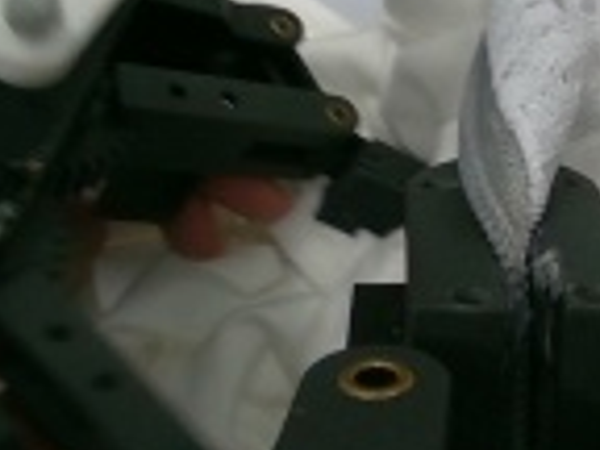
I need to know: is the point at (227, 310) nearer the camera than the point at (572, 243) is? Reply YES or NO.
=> NO
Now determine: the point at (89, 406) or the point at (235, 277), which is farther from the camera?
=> point at (235, 277)
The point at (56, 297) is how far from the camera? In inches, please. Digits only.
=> 5.7
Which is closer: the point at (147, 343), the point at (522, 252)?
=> point at (522, 252)
